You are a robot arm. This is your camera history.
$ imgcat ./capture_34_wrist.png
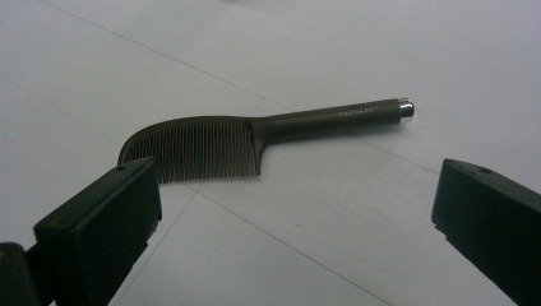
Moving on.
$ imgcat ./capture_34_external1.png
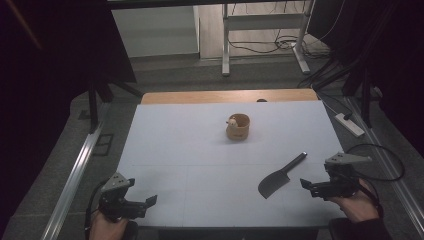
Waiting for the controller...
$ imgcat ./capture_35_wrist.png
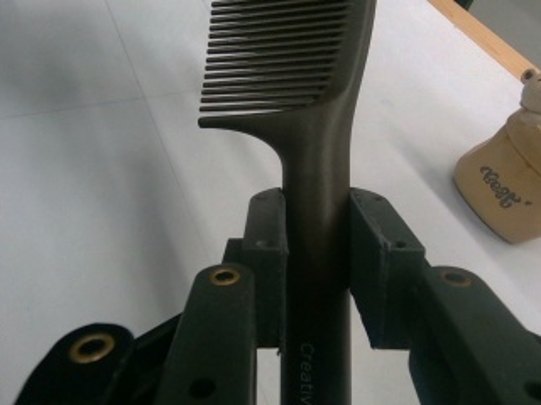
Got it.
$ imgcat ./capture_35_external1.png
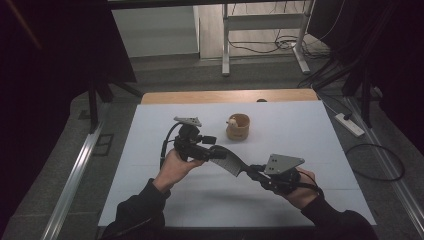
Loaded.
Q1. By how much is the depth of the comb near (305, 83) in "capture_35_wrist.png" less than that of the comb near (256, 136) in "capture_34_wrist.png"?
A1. 11.4 cm

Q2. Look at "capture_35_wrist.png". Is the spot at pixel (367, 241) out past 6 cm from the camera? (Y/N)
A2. Y

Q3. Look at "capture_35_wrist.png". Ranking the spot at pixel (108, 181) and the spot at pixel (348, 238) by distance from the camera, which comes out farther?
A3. the spot at pixel (108, 181)

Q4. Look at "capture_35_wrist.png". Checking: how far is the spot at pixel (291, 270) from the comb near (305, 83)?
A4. 4.5 cm

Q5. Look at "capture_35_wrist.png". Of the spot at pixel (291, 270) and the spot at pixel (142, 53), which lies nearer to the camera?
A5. the spot at pixel (291, 270)

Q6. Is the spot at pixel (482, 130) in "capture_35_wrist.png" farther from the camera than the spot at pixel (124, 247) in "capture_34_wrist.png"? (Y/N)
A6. Y

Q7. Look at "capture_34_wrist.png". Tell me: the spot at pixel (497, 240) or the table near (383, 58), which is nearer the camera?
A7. the spot at pixel (497, 240)

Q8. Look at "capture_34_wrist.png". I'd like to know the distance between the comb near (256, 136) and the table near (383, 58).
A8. 13.6 cm

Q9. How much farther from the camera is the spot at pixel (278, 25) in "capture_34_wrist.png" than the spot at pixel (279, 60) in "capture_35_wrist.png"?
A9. 17.6 cm

